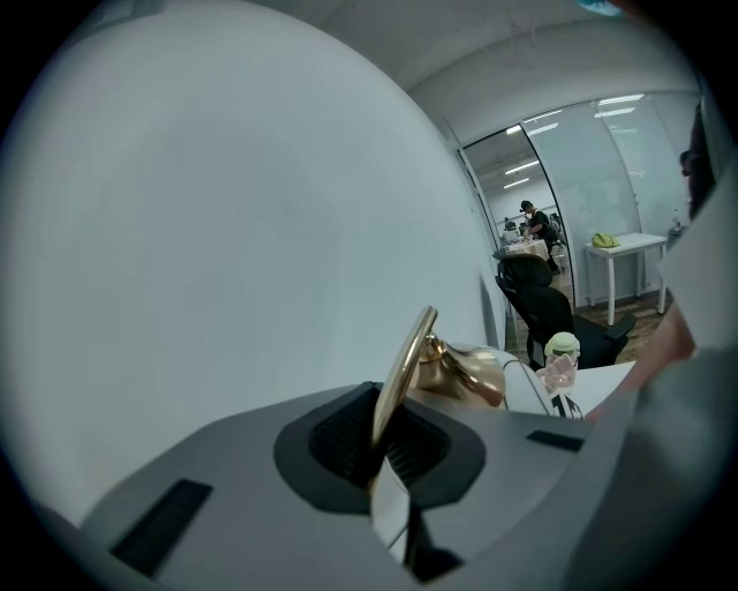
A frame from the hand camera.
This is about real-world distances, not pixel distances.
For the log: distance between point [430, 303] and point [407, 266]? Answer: Approximately 9.9 cm.
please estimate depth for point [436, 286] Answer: Its depth is about 39.0 cm.
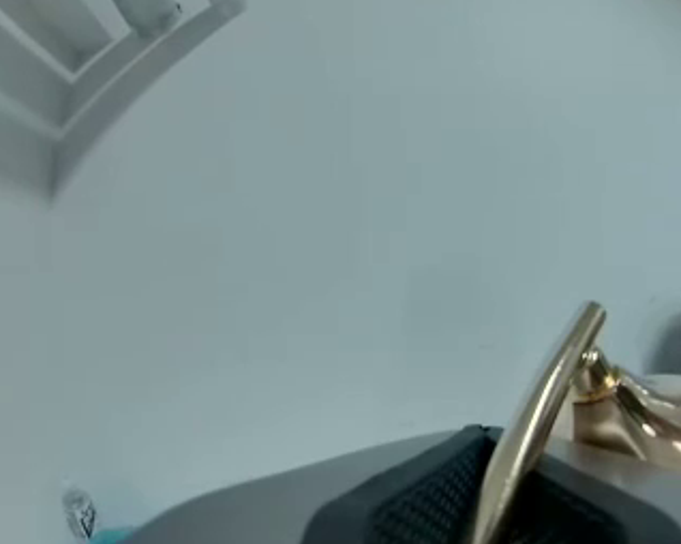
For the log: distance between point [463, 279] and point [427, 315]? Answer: Approximately 11.3 cm.
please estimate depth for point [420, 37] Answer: Its depth is about 71.3 cm.
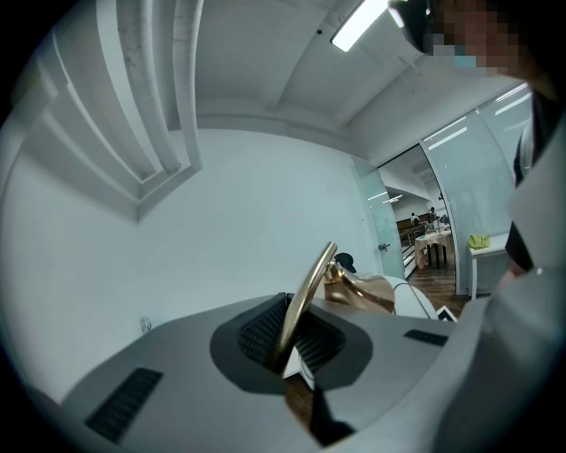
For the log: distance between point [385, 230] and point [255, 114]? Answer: Approximately 220.2 cm.
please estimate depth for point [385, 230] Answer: Its depth is about 165.3 cm.
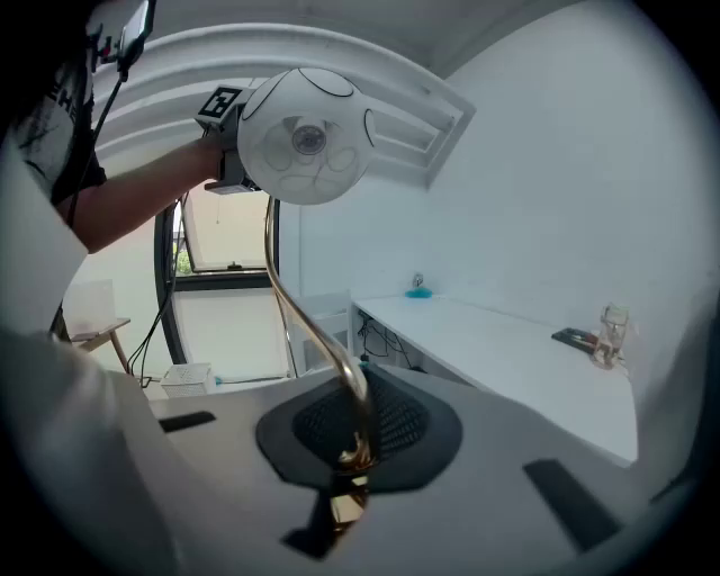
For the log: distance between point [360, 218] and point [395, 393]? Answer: Approximately 100.5 cm.
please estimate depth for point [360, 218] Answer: Its depth is about 97.6 cm.
